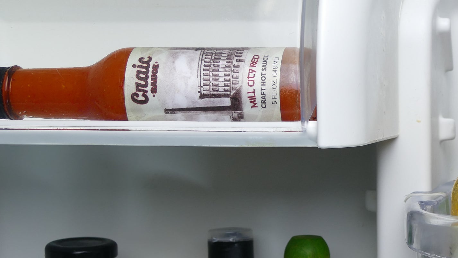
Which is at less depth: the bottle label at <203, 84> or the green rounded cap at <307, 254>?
The bottle label.
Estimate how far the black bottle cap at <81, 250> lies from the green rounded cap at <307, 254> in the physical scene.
0.131 m.
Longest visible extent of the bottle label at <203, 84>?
0.079 m.
